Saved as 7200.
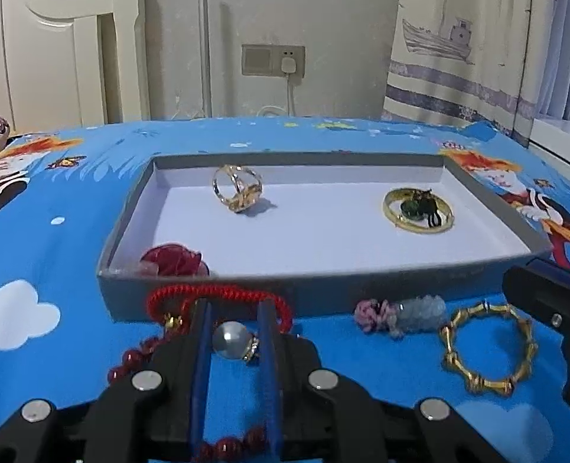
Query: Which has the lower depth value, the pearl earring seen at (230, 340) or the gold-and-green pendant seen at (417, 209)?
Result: the pearl earring
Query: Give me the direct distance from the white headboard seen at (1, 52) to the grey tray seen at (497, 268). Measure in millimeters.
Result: 1223 mm
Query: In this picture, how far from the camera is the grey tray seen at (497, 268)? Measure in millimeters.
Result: 200 mm
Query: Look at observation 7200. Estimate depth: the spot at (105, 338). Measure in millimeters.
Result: 170 mm
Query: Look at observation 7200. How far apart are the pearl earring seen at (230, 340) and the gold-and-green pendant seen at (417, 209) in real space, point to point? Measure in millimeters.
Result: 220 mm
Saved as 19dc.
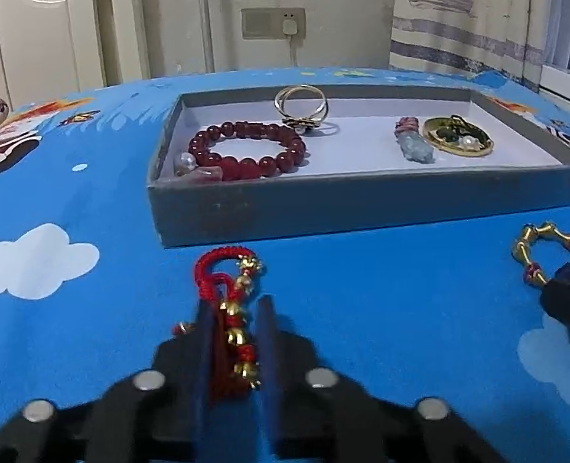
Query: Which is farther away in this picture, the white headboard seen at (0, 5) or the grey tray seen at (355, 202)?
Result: the white headboard
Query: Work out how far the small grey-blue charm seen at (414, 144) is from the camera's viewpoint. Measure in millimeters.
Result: 241 mm
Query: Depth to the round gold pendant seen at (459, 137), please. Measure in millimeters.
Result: 266 mm
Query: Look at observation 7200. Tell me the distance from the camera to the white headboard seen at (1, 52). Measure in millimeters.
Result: 733 mm
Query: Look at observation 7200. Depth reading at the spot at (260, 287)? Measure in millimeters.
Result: 175 mm
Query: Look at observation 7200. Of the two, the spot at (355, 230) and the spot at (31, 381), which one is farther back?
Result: the spot at (355, 230)
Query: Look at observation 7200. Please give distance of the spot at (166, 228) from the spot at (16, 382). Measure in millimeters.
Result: 156 mm
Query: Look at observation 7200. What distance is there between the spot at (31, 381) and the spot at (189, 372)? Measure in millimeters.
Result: 126 mm
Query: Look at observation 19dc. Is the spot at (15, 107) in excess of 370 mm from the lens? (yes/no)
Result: yes
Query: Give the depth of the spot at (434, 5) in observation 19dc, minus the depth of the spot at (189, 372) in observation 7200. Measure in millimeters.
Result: 547 mm
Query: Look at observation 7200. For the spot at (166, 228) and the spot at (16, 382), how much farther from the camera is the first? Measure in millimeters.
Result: 127 mm
